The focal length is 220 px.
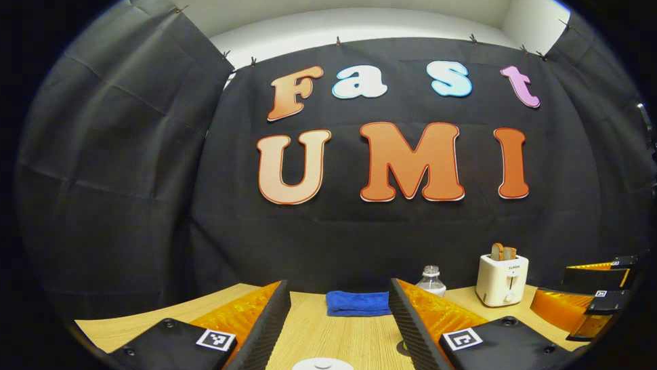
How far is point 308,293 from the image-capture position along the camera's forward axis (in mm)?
730

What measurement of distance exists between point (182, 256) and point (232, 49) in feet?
5.173

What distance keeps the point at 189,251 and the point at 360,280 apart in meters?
0.735

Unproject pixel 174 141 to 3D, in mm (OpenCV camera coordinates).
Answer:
(-648, -209, 726)

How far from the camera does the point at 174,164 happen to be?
72.7cm

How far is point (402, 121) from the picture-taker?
761mm

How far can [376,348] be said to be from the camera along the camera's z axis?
0.333m

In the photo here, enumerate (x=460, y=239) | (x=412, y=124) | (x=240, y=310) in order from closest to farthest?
(x=240, y=310) < (x=460, y=239) < (x=412, y=124)

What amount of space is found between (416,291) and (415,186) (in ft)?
2.091

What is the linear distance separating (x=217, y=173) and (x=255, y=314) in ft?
3.148

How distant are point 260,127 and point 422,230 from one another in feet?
2.789

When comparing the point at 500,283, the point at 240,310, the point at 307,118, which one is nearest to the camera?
the point at 240,310

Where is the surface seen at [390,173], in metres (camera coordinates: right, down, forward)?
(0.218, -0.048, 0.741)

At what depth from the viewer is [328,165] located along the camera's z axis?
31.89 inches

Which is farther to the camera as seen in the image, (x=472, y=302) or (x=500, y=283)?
(x=472, y=302)

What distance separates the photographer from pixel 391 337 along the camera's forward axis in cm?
37.7

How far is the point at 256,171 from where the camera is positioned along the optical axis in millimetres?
895

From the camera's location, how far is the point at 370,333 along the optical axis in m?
0.411

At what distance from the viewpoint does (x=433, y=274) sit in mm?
313

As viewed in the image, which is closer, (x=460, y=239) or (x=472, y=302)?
(x=472, y=302)

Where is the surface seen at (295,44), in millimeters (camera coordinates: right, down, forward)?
(-223, -1032, 1113)

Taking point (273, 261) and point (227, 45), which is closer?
point (273, 261)

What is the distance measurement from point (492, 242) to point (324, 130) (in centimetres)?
79.7
